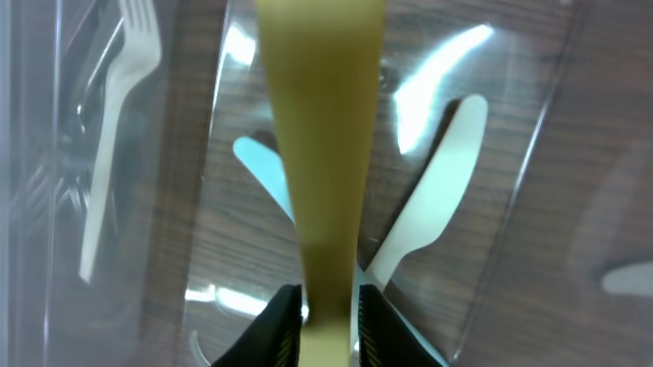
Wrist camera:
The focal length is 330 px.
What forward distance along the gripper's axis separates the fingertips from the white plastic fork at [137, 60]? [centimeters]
10.6 cm
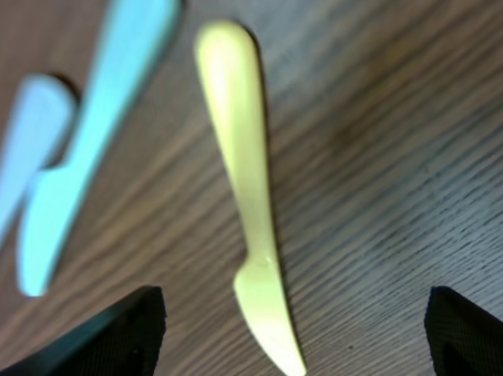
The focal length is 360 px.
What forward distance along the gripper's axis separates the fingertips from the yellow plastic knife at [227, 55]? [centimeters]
6.4 cm
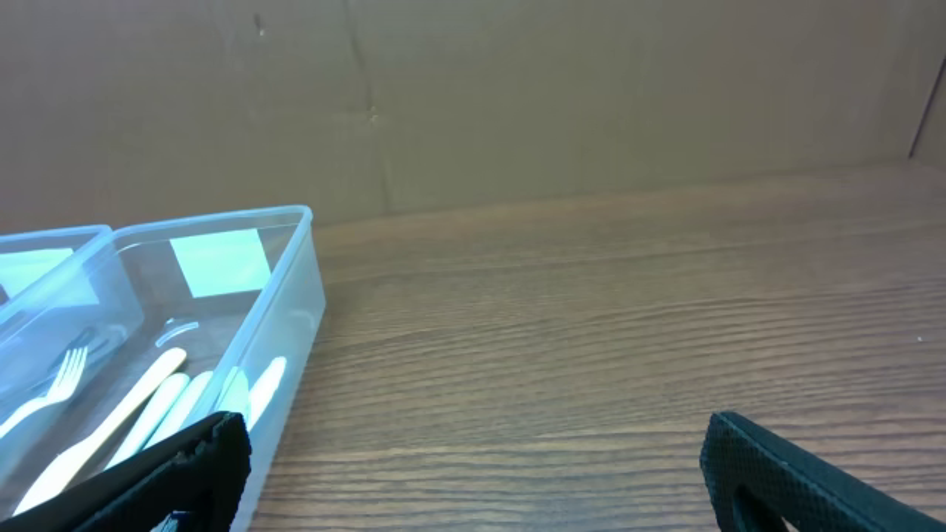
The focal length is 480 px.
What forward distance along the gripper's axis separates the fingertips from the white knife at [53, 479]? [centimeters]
14.8 cm
